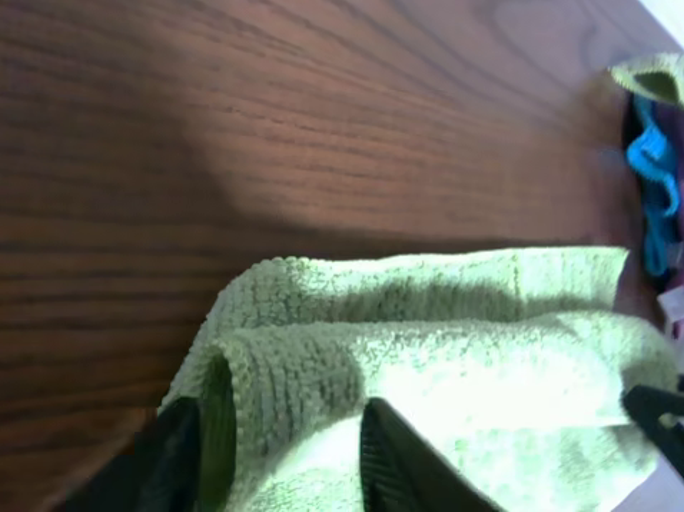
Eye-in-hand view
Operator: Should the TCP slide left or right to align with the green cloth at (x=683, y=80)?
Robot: right
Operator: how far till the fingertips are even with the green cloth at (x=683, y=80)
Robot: approx. 11.0 in
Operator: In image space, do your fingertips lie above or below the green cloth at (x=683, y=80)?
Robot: below
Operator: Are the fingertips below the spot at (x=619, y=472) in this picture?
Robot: no
